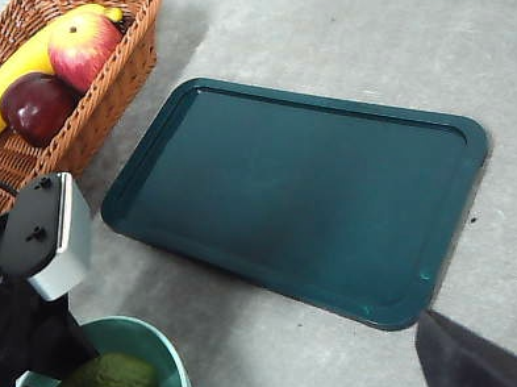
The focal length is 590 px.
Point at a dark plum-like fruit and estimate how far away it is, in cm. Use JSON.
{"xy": [33, 107], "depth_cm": 51.4}
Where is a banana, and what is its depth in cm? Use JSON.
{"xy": [24, 71], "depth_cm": 57.0}
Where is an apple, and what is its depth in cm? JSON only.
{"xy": [84, 49], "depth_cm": 52.2}
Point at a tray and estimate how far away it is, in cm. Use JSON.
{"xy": [300, 196], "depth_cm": 43.3}
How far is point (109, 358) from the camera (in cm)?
32.8
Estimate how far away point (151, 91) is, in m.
0.56
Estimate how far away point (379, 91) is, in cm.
46.4
